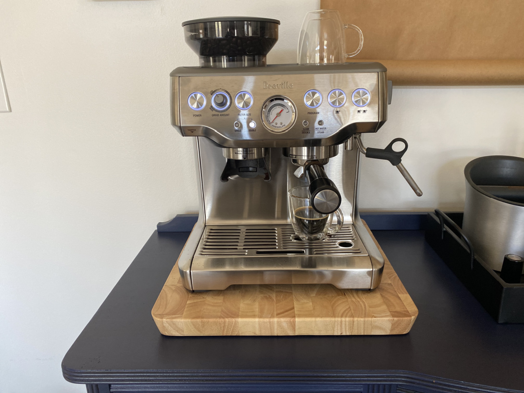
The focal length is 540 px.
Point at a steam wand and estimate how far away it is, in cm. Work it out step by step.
Pixel: (387, 156)
Edge pixels: (354, 135), (422, 191)
Apparent size = sqrt((422 - 354)^2 + (191 - 135)^2) = 88 px
True size ≈ 13.6 cm
Depth = focal length * true size / apparent size = 540 * 13.6 / 88 = 83.5 cm
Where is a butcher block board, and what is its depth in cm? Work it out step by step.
Pixel: (285, 309)
Edge pixels: (151, 311), (415, 307)
Apparent size = sqrt((415 - 151)^2 + (311 - 307)^2) = 264 px
True size ≈ 39.7 cm
Depth = focal length * true size / apparent size = 540 * 39.7 / 264 = 81.2 cm
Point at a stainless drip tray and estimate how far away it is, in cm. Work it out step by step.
Pixel: (278, 257)
Edge pixels: (194, 256), (370, 260)
Apparent size = sqrt((370 - 194)^2 + (260 - 256)^2) = 176 px
True size ≈ 27.6 cm
Depth = focal length * true size / apparent size = 540 * 27.6 / 176 = 84.7 cm
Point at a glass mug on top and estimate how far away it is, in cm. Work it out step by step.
Pixel: (324, 38)
Edge pixels: (297, 48), (357, 27)
Apparent size = sqrt((357 - 297)^2 + (48 - 27)^2) = 64 px
True size ≈ 10.6 cm
Depth = focal length * true size / apparent size = 540 * 10.6 / 64 = 89.4 cm
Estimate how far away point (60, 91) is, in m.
1.10
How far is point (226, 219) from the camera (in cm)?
98.3
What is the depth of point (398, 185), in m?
1.15
